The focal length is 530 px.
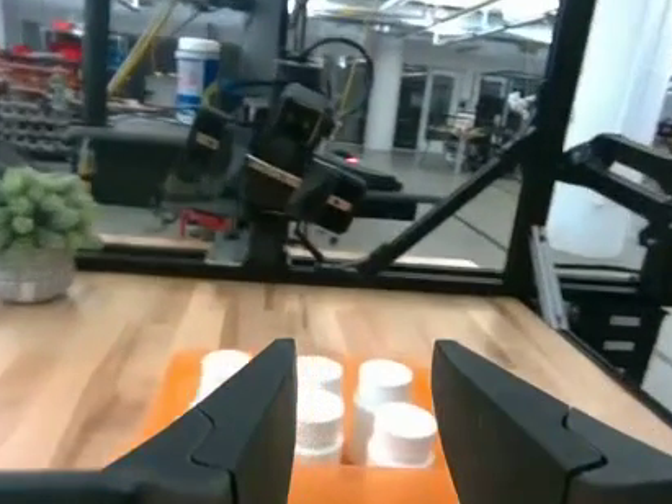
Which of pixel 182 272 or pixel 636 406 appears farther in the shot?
pixel 182 272

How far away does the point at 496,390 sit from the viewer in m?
0.081

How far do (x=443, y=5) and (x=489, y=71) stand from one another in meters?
0.688

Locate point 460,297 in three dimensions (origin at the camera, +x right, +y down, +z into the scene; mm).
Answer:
(192, 70, 827)

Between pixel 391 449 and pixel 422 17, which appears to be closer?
pixel 391 449

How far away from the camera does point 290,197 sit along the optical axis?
56.7cm

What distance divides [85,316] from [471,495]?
0.642 metres

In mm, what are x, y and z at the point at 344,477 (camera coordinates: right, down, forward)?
(4, 130, 301)

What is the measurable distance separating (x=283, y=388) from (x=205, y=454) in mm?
23

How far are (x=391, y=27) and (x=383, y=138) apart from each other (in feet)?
3.125

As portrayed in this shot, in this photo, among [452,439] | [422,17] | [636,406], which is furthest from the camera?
[422,17]

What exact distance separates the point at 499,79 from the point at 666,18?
58.26 inches

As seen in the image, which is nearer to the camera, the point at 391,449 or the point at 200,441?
the point at 200,441

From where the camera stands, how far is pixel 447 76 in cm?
476.6

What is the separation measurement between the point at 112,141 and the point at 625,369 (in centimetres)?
102.4

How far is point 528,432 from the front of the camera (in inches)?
2.66

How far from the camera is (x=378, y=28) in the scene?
15.496 feet

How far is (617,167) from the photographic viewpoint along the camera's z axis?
0.929 meters

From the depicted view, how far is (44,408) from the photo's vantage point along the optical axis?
1.509ft

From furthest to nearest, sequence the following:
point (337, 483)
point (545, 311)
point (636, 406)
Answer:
1. point (545, 311)
2. point (636, 406)
3. point (337, 483)

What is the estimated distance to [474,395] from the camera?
0.272 feet

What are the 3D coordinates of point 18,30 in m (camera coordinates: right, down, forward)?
(-2.509, -1.750, 4.130)

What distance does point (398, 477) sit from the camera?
1.008ft
